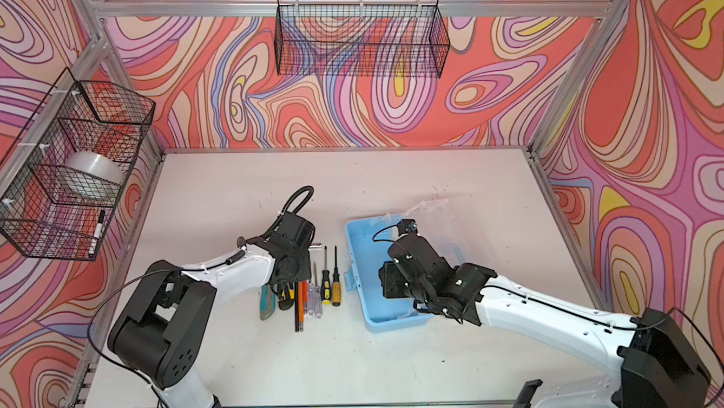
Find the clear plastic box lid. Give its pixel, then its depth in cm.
(444, 224), 95.8 cm
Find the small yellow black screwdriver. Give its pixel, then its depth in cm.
(326, 274), 95.7 cm
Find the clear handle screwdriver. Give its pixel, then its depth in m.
(315, 293), 0.925 m
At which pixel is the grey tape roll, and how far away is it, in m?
(87, 175), 0.707 m
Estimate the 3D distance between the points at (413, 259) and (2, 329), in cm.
70.9
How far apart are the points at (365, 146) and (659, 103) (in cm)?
72.9
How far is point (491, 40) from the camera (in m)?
1.02
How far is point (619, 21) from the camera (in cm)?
93.1
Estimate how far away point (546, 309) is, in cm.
51.2
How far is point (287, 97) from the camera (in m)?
1.14
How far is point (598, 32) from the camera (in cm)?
96.2
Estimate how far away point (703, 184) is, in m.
0.71
